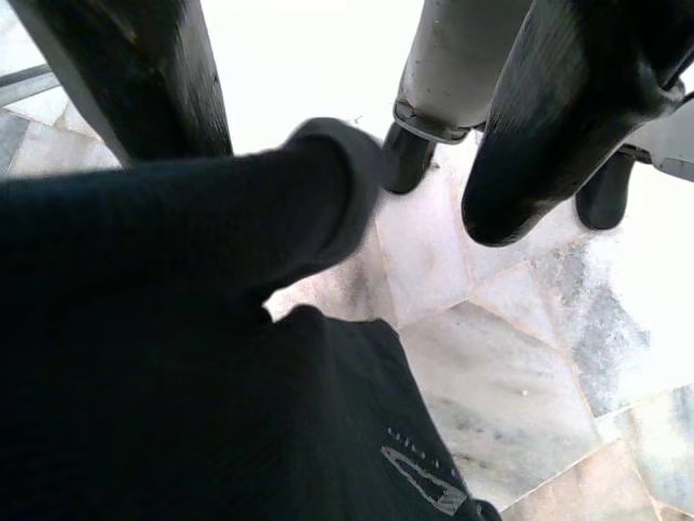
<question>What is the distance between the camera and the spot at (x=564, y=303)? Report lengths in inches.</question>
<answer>24.6 inches.</answer>
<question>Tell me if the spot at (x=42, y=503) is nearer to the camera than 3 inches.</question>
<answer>yes</answer>
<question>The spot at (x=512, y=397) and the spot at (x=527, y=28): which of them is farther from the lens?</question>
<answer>The spot at (x=512, y=397).</answer>
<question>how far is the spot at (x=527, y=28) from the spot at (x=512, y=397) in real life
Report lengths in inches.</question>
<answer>approx 25.0 inches</answer>
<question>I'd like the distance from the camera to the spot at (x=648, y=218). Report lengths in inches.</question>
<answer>24.6 inches, roughly.</answer>
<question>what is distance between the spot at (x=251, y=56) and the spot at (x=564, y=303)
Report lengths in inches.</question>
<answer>Approximately 22.8 inches.</answer>
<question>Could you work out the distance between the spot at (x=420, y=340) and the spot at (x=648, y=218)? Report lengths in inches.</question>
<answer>I'd say 14.8 inches.</answer>
